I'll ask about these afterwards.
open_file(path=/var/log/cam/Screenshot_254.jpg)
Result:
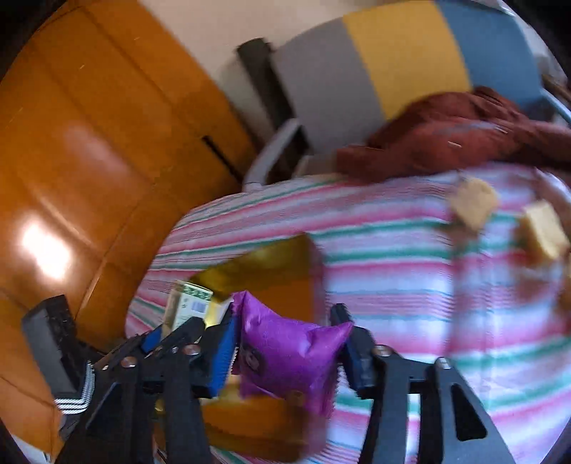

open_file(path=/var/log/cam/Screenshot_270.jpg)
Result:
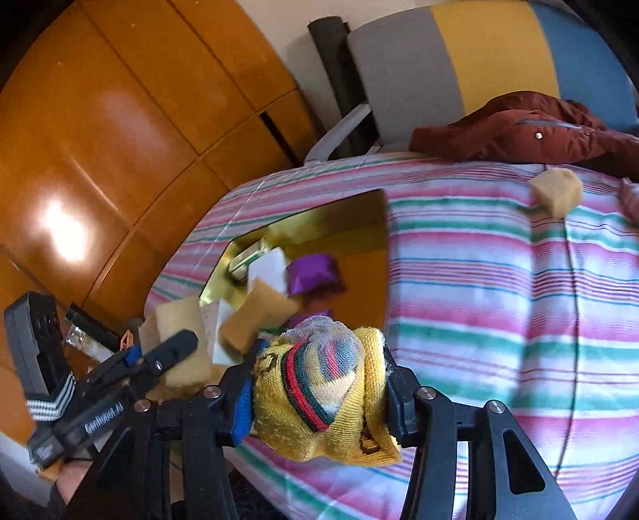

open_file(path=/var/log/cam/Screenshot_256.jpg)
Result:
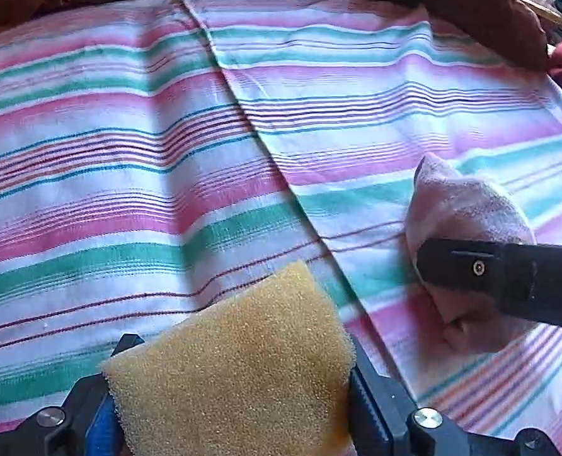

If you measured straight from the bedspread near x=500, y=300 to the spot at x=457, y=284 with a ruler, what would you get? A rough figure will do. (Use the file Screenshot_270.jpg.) about 0.05 metres
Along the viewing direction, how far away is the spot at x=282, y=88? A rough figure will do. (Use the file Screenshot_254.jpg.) about 0.84 metres
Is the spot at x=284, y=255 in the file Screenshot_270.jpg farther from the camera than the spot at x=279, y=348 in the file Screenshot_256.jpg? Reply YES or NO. YES
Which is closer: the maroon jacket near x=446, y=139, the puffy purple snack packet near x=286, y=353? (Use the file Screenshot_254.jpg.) the puffy purple snack packet
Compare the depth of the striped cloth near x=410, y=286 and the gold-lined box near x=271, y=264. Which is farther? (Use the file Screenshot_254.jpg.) the gold-lined box
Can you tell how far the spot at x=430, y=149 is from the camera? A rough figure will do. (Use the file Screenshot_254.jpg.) about 0.25 metres
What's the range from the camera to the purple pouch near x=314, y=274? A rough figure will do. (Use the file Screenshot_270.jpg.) about 0.28 metres
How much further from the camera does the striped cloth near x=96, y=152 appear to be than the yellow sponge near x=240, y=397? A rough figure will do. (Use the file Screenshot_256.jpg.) about 0.09 metres
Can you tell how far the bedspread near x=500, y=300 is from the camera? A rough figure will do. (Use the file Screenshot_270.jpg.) about 0.18 metres
